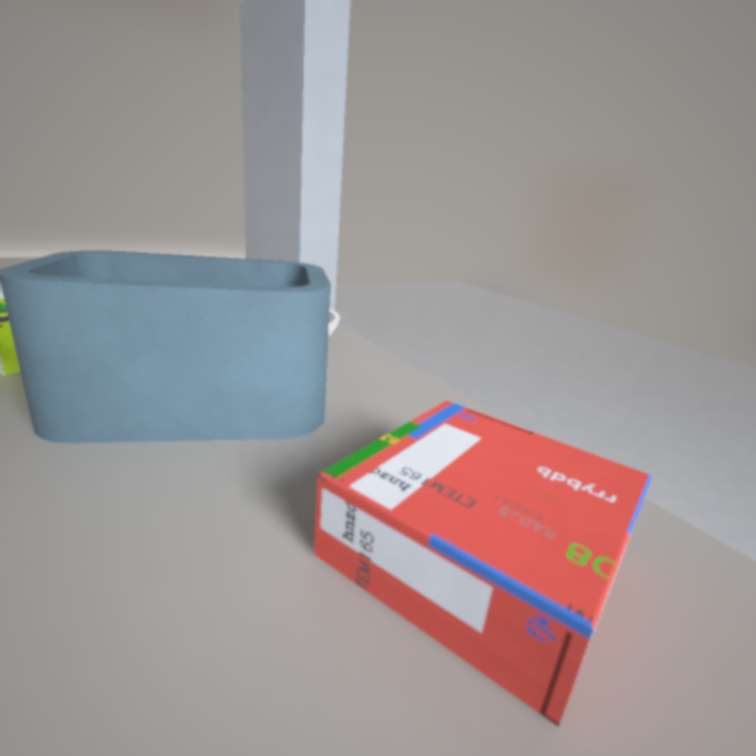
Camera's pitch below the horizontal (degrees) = 22
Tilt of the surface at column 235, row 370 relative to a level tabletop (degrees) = 90
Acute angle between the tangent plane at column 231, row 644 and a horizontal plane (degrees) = 0
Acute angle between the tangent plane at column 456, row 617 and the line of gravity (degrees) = 0
